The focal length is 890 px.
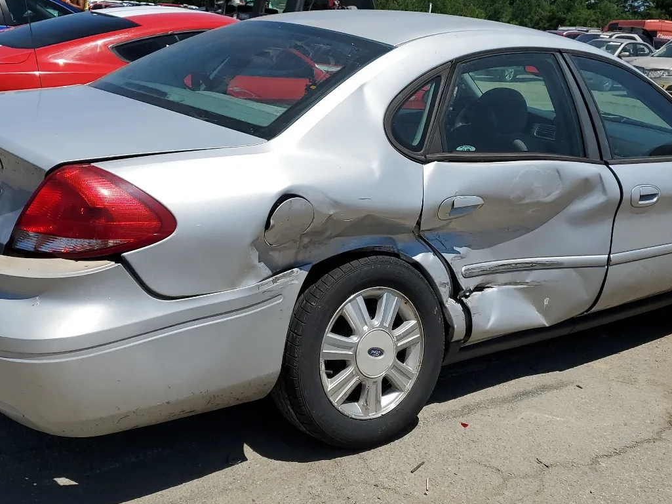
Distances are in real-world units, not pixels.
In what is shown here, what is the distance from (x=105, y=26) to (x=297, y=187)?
4.51 meters

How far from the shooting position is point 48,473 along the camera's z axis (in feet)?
10.2

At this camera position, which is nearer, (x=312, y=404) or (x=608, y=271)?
(x=312, y=404)

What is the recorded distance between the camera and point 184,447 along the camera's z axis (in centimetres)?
338

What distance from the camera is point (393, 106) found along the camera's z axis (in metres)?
3.32

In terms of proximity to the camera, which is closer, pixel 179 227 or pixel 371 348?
pixel 179 227

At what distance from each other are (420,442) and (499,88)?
1.52 metres

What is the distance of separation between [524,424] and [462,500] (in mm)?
711

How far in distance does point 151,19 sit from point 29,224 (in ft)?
15.8

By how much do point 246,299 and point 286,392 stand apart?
438 mm

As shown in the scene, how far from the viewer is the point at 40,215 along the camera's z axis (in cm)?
268

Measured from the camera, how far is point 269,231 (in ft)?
9.41

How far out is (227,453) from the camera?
3349 millimetres

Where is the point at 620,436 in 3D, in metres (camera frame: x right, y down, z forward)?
(1.19, 0.77, 3.71)

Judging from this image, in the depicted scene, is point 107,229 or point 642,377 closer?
point 107,229

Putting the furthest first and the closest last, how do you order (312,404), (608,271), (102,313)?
(608,271) > (312,404) > (102,313)

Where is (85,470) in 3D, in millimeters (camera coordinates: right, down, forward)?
(-877, 764, 3163)

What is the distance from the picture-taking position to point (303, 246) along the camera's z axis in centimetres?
300

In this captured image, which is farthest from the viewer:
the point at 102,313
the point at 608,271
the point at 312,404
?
the point at 608,271

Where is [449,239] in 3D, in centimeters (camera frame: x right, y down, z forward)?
(44, -5, 343)

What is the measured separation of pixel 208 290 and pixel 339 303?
1.70ft

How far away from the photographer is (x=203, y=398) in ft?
9.53

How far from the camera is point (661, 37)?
46928 mm
